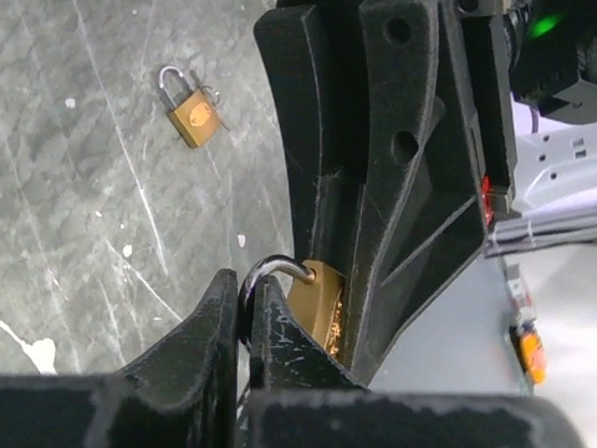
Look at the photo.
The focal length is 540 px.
Question: How long is the brass padlock at (194, 117) in m? A rough figure will do.
Answer: 0.06 m

Question: What depth does the camera see the brass padlock at (194, 117) at in m? A rough figure will do.
Answer: 0.39 m

